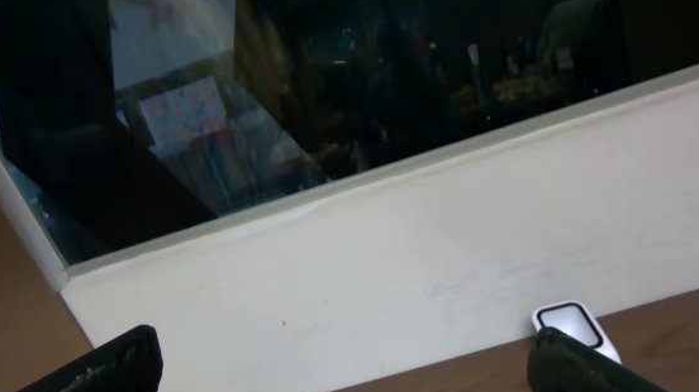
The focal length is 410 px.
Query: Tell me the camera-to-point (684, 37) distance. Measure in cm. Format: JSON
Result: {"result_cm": 64.7}
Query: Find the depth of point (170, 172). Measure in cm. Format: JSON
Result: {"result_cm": 67.7}
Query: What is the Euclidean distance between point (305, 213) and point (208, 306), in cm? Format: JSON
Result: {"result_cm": 24.6}
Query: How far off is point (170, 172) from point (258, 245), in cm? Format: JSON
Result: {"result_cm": 19.1}
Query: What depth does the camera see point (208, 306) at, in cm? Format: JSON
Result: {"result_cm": 71.2}
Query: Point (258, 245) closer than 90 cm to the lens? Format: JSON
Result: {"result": true}
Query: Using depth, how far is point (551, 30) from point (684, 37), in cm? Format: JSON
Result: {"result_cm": 21.0}
